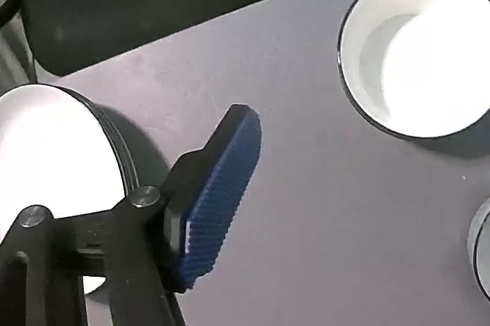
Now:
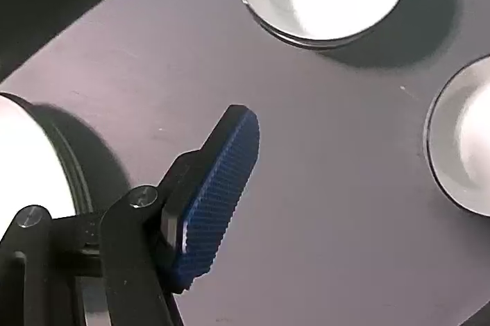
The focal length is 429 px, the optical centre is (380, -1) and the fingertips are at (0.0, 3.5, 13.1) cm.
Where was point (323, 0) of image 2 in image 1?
[413, 88]
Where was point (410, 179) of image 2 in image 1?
[448, 262]
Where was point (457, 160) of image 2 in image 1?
out of view
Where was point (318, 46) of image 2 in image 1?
[397, 135]
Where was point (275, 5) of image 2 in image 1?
[367, 82]
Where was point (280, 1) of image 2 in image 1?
[371, 76]
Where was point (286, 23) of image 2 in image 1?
[374, 102]
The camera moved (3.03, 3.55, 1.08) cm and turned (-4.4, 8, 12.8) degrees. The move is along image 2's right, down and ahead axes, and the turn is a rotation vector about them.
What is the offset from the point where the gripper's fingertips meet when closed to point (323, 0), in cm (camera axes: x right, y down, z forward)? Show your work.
In image 1: (413, 88)
Lens distortion: small
With the camera's turn undone = (413, 88) rotated by (4.4, -8, -12.8) degrees = (368, 51)
Disparity in y = 51 − 0 = 51 px
Pixels from centre = 51 − (-1) = 52 px
Depth = (focal length × move down − pixels from centre × move ahead) ÷ disparity = (429 × 3.55 − 52 × 1.08) ÷ 51 = (1522.95 − 56.16) ÷ 51 = 1466.79 ÷ 51 = 28.8 cm
Right of the camera = (x − centre x) × depth ÷ focal length = (323 − 380) × 28.8 ÷ 429 = -3.8 cm
Down from the camera = (y − centre y) × depth ÷ focal length = (0 − (-1)) × 28.8 ÷ 429 = 0.1 cm
Offset = (right, down, depth) − fingertips = (-3.8, 0.1, 28.8) − (0.0, 3.5, 13.1) = (-3.8, -3.4, 15.7) cm
Between the fingers? no
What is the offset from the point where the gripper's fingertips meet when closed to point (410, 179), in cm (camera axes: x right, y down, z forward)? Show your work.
In image 1: (448, 262)
Lens distortion: too large to triangulate
Estimated depth ≈ 28.9 cm
Right of the camera ≈ 2.1 cm
Down from the camera ≈ 12.9 cm
Offset = (right, down, depth) − fingertips = (2.1, 12.9, 28.9) − (0.0, 3.5, 13.1) = (2.1, 9.4, 15.8) cm
Between the fingers? no
